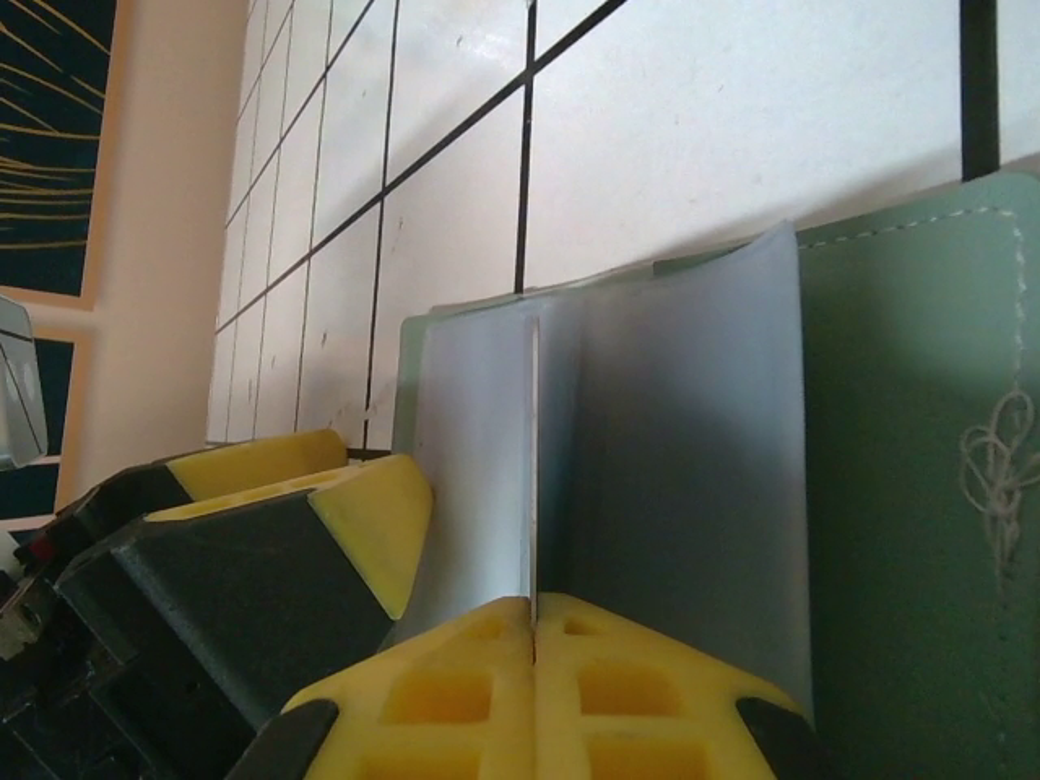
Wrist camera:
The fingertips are 1.1 inches off the table.
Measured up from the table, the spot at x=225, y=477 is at 1.7 inches.
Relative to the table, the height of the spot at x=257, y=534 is 2.2 inches.
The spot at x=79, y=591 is 3.3 inches above the table.
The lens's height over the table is 3.3 inches.
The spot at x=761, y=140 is 0.0 inches above the table.
